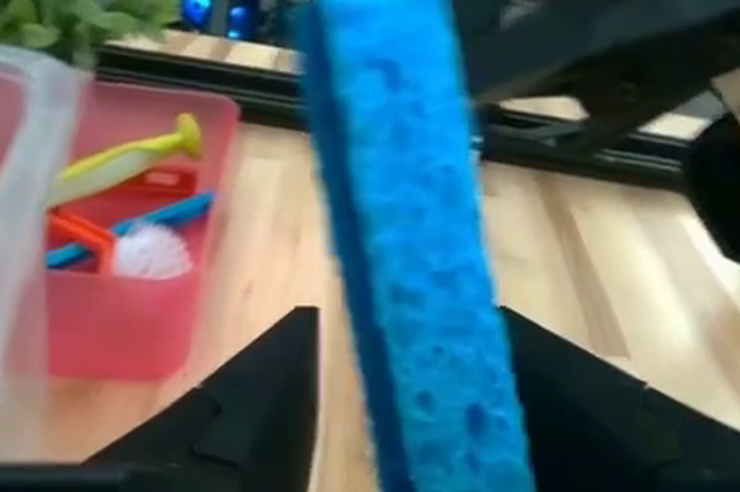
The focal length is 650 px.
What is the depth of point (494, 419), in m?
0.067
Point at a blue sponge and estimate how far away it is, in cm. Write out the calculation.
Position in the image: (383, 86)
Edges: (348, 298), (486, 272)
Span in pixels = √((486 − 348)² + (298 − 272)²) = 140 px
Real span ≈ 1.5 cm
Distance from the camera = focal length × real span ÷ span in pixels = 650 × 1.5 ÷ 140 = 7.0 cm
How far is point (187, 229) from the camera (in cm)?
35.4
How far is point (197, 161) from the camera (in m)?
0.396
